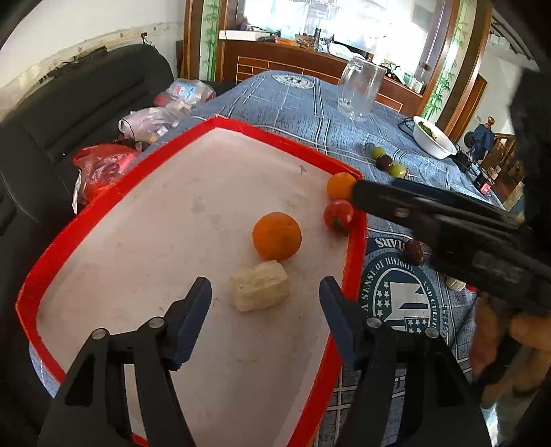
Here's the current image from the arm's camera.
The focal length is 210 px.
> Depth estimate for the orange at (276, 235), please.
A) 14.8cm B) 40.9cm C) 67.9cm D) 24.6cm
A
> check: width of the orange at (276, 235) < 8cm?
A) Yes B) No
A
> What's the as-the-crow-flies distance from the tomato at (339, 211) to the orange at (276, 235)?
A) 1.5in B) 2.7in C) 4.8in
B
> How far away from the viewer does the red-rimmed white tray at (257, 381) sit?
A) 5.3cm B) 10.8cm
B
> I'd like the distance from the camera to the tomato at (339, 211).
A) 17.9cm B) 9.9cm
A
